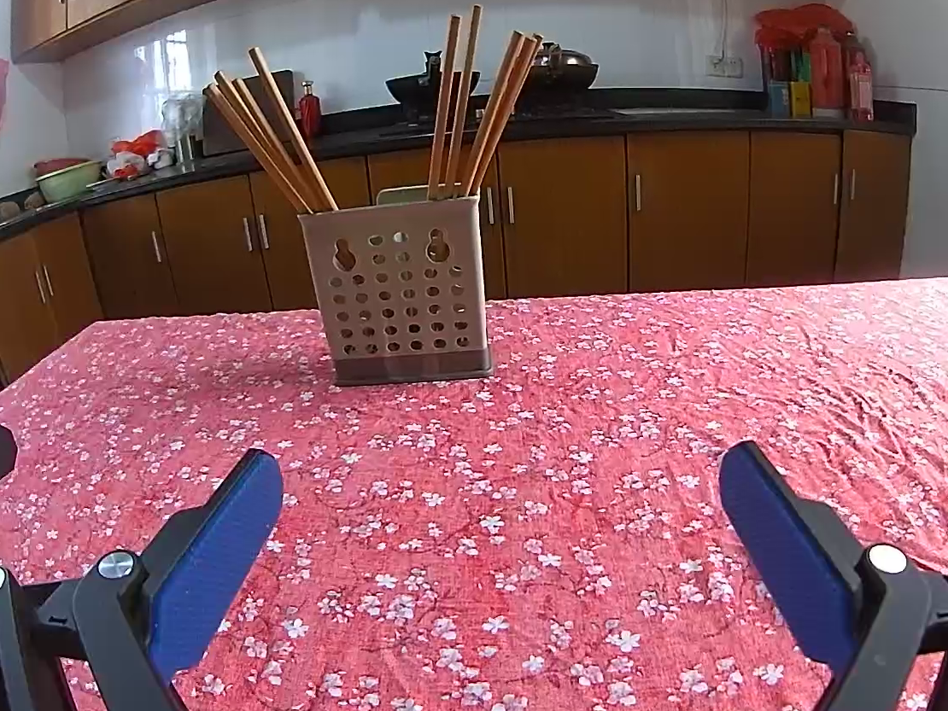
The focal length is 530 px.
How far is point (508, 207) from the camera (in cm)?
149.2
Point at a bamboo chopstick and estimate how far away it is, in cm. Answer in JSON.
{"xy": [443, 113], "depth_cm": 31.6}
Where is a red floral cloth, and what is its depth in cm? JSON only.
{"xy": [505, 625], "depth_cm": 19.6}
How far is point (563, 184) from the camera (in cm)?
147.5
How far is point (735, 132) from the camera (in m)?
1.430
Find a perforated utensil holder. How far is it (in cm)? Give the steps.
Location: (396, 270)
Opposite edges: (317, 299), (483, 285)
Size in pixels = sqrt((483 - 317)^2 + (299 - 285)^2) = 167 px
Actual size: about 12.5 cm
Distance from the camera = focal length * actual size / size in pixels = 530 * 12.5 / 167 = 39.7 cm
